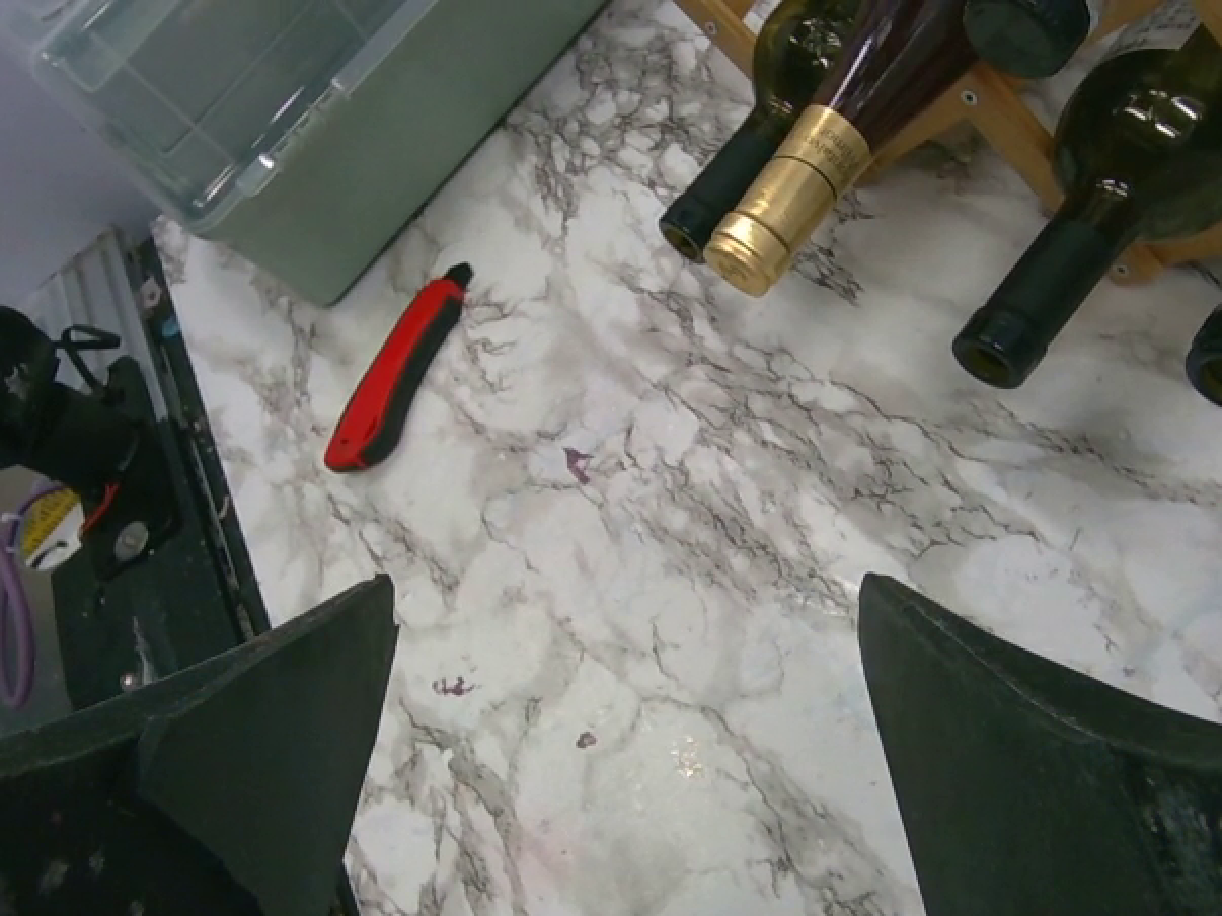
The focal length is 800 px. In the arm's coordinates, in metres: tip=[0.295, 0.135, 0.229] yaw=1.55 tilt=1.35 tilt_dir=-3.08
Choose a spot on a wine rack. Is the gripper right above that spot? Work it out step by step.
Wine rack: at (1020, 136)
Where the gripper would land: (819, 757)
Offset right in the picture ≈ 0.122 m
Offset up in the picture ≈ 0.233 m
Picture right, in the arm's axes = (cos(yaw), sin(yaw)) = (cos(1.55), sin(1.55)) = (0.021, 1.000)
Picture up, in the arm's axes = (-sin(yaw), cos(yaw)) = (-1.000, 0.021)
Move = offset right × picture right + offset up × picture up = 0.122 × (0.021, 1.000) + 0.233 × (-1.000, 0.021) = (-0.230, 0.127) m
Target = tip + move = (0.295, 0.135) + (-0.230, 0.127) = (0.065, 0.262) m
Length of the move = √((-0.230)² + 0.127²) = 0.263 m
Lined up (within 0.02 m)? 0.263 ≥ 0.02, so no
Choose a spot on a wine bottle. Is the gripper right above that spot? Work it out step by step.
Wine bottle: at (799, 41)
Where the gripper would land: (819, 757)
Offset right in the picture ≈ 0.040 m (as if seen from straight overhead; perspective puts the point's pixel left of the landing spot)
Offset up in the picture ≈ 0.295 m
Picture right, in the arm's axes = (cos(yaw), sin(yaw)) = (cos(1.55), sin(1.55)) = (0.021, 1.000)
Picture up, in the arm's axes = (-sin(yaw), cos(yaw)) = (-1.000, 0.021)
Move = offset right × picture right + offset up × picture up = 0.040 × (0.021, 1.000) + 0.295 × (-1.000, 0.021) = (-0.294, 0.046) m
Target = tip + move = (0.295, 0.135) + (-0.294, 0.046) = (0.001, 0.181) m
Length of the move = √((-0.294)² + 0.046²) = 0.298 m
Lined up (within 0.02 m)? 0.298 ≥ 0.02, so no
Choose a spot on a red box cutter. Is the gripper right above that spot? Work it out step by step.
Red box cutter: at (371, 424)
Where the gripper would land: (819, 757)
Offset right in the picture ≈ -0.246 m
Offset up in the picture ≈ 0.205 m
Picture right, in the arm's axes = (cos(yaw), sin(yaw)) = (cos(1.55), sin(1.55)) = (0.021, 1.000)
Picture up, in the arm's axes = (-sin(yaw), cos(yaw)) = (-1.000, 0.021)
Move = offset right × picture right + offset up × picture up = -0.246 × (0.021, 1.000) + 0.205 × (-1.000, 0.021) = (-0.210, -0.242) m
Target = tip + move = (0.295, 0.135) + (-0.210, -0.242) = (0.085, -0.107) m
Length of the move = √((-0.210)² + (-0.242)²) = 0.320 m
Lined up (within 0.02 m)? 0.320 ≥ 0.02, so no
